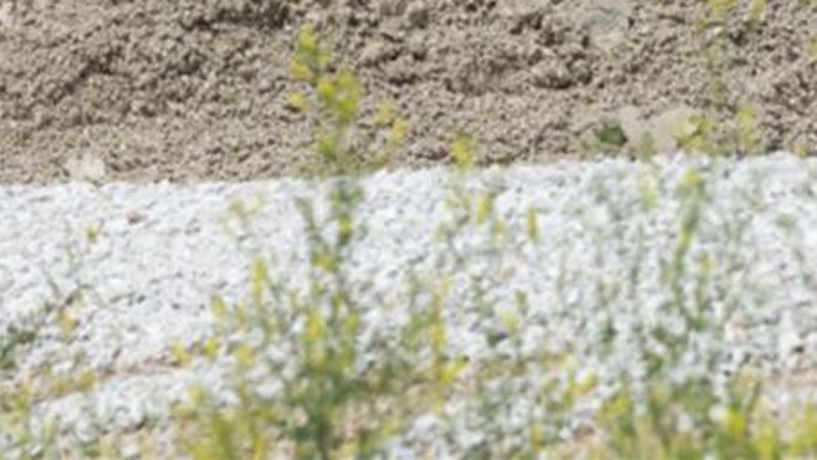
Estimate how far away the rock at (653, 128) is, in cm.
1587.1
